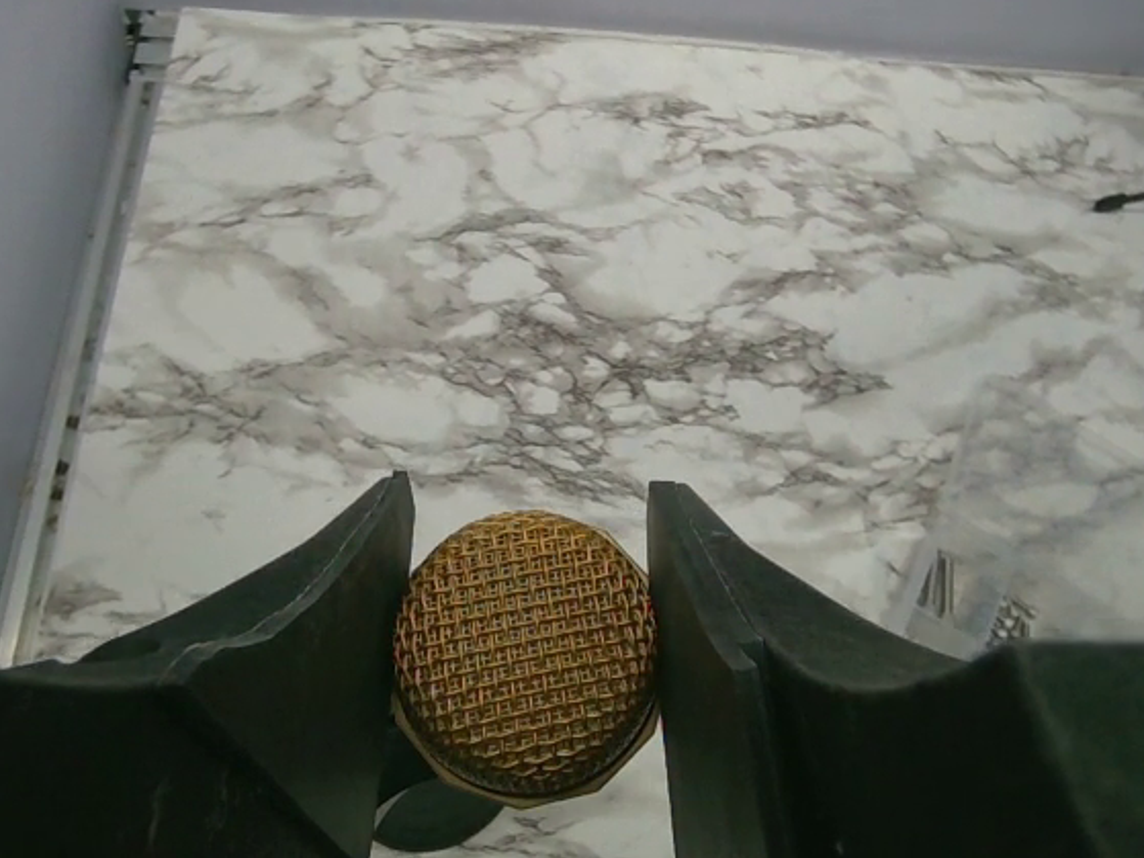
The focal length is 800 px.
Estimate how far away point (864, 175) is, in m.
0.668
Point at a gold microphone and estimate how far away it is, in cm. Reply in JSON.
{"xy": [524, 625], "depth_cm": 12.3}
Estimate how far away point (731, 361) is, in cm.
58.0
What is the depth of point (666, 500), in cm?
13.3
